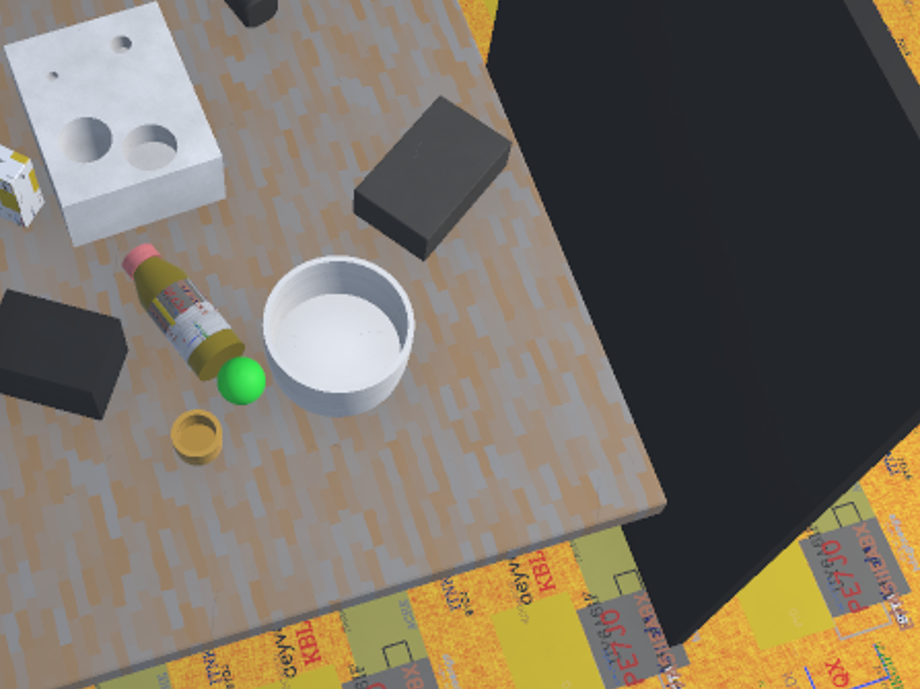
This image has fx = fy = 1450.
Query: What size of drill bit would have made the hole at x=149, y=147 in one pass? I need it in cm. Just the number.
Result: 4.4
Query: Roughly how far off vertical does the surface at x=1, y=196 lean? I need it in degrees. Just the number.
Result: 0
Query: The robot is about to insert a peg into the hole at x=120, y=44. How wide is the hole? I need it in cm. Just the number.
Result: 1.8
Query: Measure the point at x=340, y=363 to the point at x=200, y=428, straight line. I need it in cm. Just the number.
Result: 12.2
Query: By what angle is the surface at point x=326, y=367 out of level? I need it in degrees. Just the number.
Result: 0
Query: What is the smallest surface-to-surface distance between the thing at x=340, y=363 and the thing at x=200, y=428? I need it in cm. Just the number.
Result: 5.6
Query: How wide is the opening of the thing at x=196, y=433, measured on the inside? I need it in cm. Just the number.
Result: 3.0
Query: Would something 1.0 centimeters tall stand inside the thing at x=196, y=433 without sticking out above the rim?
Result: Yes
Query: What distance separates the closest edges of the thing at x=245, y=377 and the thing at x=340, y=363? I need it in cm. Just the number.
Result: 0.6
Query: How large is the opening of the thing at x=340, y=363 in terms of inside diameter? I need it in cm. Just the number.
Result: 10.7
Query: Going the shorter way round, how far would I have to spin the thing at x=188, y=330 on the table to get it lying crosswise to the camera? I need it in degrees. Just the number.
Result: 50
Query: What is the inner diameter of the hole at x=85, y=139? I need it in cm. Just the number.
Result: 4.3
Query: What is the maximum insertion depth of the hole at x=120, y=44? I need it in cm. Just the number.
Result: 1.7
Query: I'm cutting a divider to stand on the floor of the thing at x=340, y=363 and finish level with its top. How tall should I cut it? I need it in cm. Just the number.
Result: 5.2
